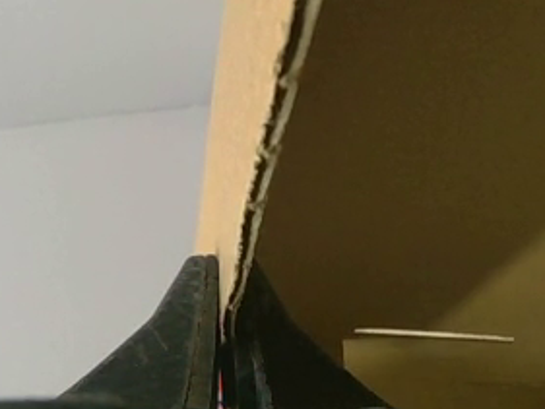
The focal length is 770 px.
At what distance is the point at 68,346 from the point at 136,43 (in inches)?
12.09

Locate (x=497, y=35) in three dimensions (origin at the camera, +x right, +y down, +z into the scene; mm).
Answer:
(41, -31, 142)

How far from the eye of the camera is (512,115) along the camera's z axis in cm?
16.2

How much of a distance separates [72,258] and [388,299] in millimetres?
588

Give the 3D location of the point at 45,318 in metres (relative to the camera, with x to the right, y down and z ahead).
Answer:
(-0.224, 0.113, 0.746)

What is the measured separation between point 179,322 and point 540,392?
0.257 metres

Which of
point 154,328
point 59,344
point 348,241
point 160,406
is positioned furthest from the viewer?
point 59,344

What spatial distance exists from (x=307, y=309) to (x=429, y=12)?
12.9 cm

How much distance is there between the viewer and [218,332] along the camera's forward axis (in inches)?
4.44

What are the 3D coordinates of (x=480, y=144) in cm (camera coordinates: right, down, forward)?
(4.6, -1.3, 17.1)

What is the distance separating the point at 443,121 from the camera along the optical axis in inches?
6.43

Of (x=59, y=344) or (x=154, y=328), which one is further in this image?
(x=59, y=344)

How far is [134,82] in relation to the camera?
817 millimetres

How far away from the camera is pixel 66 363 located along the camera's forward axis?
72.9cm

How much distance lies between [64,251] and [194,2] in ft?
0.933

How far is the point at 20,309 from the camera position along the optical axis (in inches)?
29.39

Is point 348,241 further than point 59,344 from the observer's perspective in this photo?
No

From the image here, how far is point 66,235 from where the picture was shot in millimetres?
789

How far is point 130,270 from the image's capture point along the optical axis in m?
0.781

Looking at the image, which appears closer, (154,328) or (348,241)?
(154,328)

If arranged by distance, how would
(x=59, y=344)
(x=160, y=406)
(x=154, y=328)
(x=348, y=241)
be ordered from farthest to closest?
1. (x=59, y=344)
2. (x=348, y=241)
3. (x=154, y=328)
4. (x=160, y=406)

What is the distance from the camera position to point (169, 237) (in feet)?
2.636

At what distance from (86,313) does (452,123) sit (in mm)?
643
